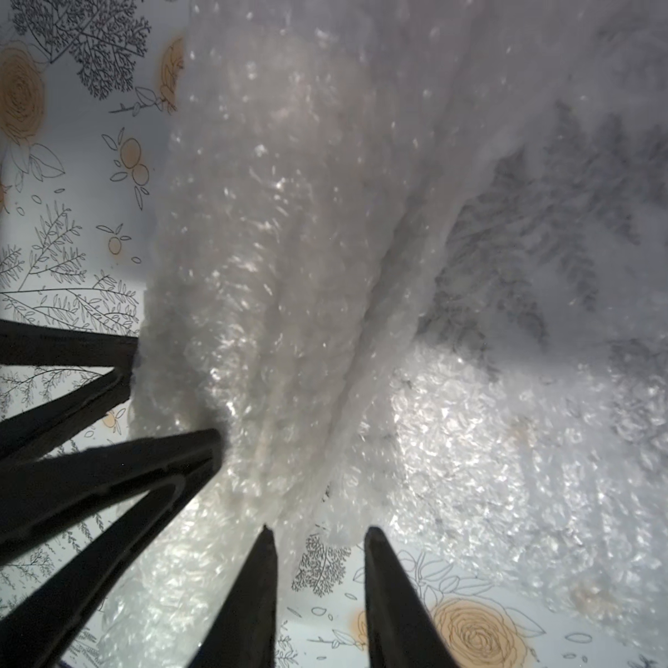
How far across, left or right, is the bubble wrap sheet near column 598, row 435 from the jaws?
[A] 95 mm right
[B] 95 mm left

A

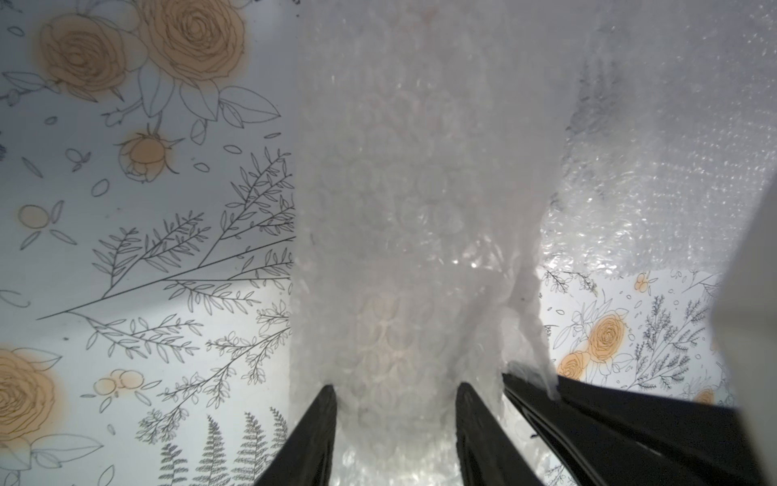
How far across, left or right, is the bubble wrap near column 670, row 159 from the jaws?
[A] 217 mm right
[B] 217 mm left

A

